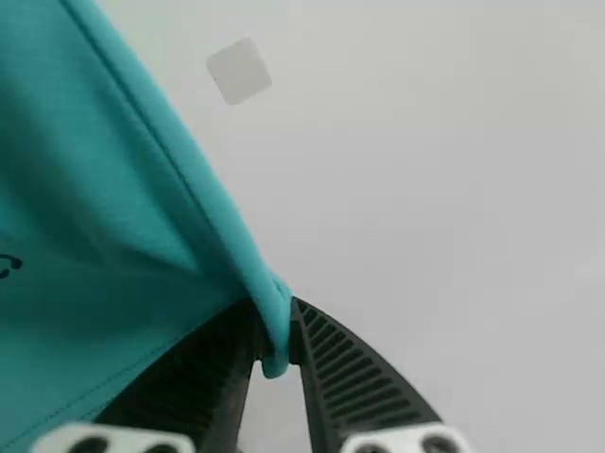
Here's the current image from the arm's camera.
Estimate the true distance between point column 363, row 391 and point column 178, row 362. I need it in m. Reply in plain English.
Best guess: 0.042 metres.
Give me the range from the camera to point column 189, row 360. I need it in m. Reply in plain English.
0.098 metres from the camera.
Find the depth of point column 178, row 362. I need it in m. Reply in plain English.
It's roughly 0.096 metres from the lens.
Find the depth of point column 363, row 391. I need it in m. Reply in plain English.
0.090 metres from the camera.
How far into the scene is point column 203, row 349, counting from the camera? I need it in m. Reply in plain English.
Roughly 0.103 metres from the viewpoint.
